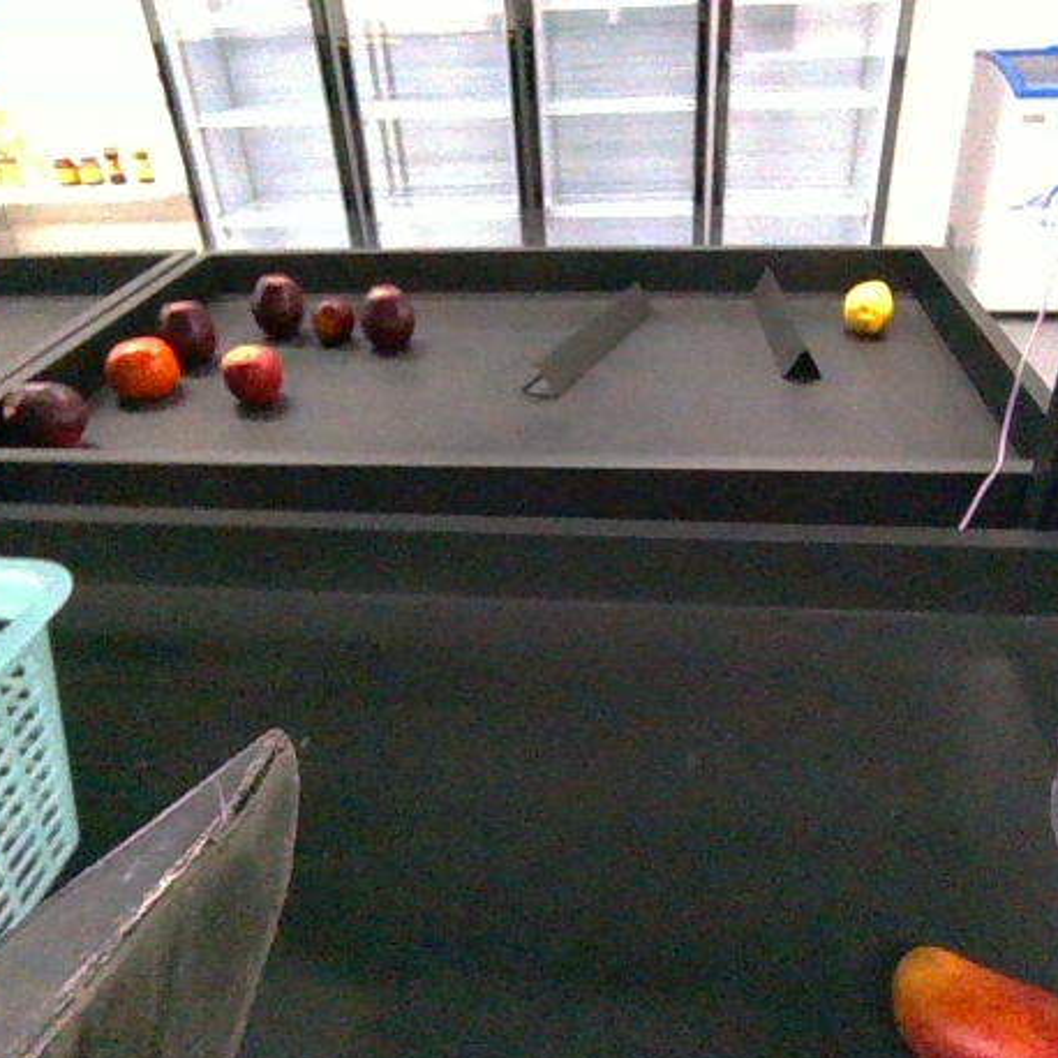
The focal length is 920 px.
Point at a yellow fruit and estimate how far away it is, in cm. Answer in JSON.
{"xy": [867, 301], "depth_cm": 130.6}
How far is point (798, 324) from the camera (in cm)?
138.2
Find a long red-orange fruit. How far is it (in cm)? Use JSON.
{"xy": [1001, 1040], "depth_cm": 43.4}
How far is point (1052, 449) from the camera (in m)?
0.805
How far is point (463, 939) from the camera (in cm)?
53.7
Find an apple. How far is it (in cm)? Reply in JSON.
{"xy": [252, 368], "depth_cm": 115.1}
